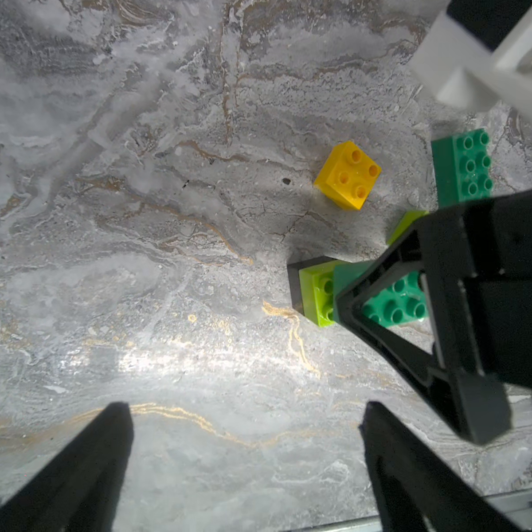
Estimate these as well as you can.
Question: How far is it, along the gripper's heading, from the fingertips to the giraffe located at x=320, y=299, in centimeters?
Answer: About 8.8 cm, forward only.

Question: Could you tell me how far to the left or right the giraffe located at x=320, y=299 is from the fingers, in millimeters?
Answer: Looks like 44 mm to the right.

